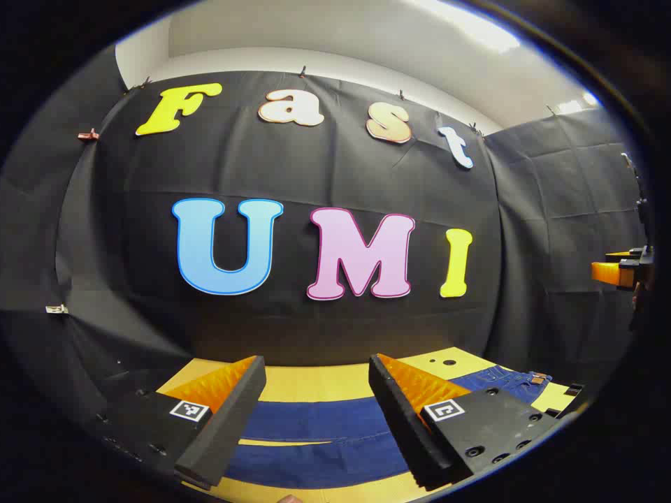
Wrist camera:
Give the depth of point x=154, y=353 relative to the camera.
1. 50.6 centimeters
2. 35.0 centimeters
1
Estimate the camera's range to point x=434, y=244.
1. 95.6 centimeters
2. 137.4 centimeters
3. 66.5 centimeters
3
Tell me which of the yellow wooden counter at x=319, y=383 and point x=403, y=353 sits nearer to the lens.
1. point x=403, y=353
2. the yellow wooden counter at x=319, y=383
2
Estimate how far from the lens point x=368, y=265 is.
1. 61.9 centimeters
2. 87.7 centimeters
1
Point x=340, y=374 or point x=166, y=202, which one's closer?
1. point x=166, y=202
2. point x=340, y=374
1
